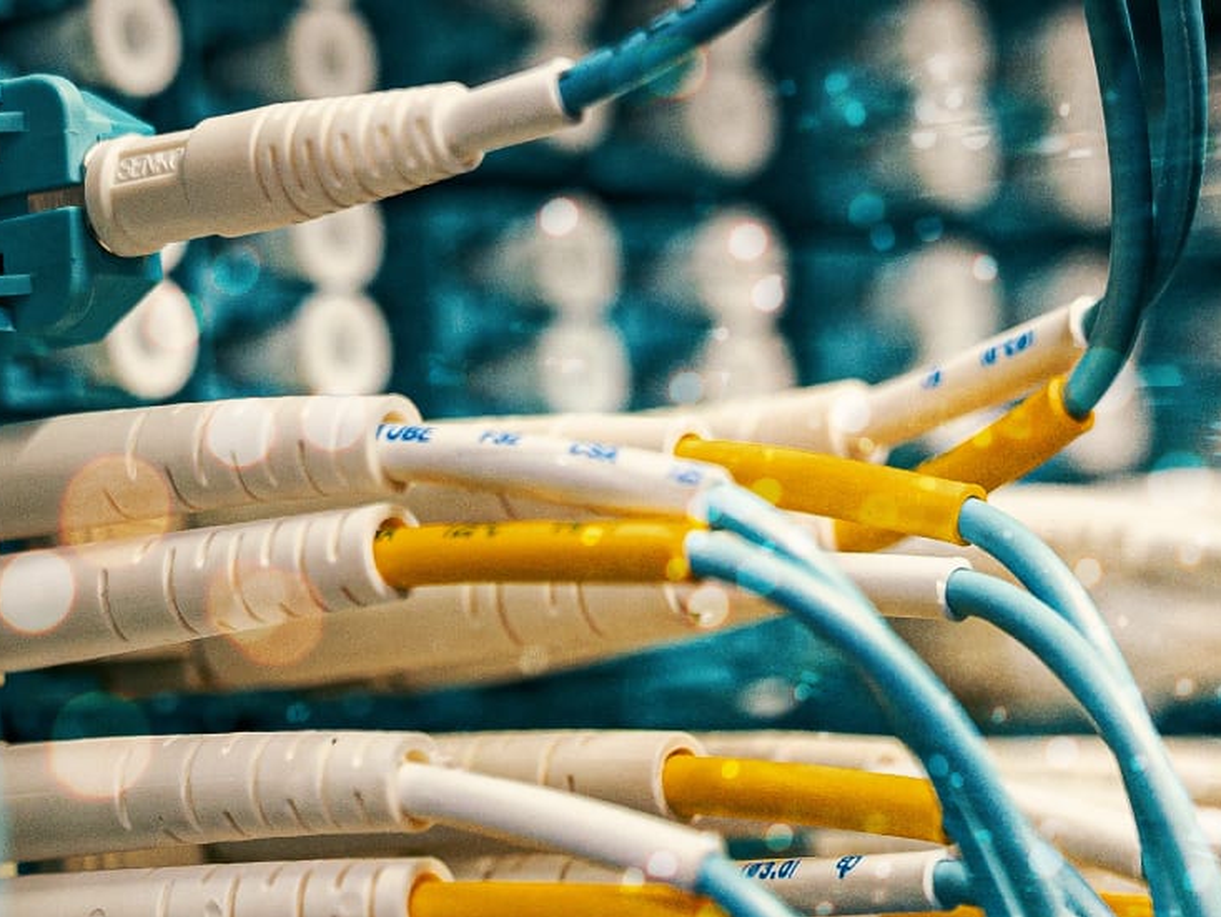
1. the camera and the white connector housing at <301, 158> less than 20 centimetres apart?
no
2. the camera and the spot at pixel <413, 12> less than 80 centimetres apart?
yes
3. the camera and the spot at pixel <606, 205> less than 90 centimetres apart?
yes
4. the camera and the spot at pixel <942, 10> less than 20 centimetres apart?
no
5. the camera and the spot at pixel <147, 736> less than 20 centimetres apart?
no
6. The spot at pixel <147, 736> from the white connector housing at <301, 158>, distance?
approximately 4.2 centimetres
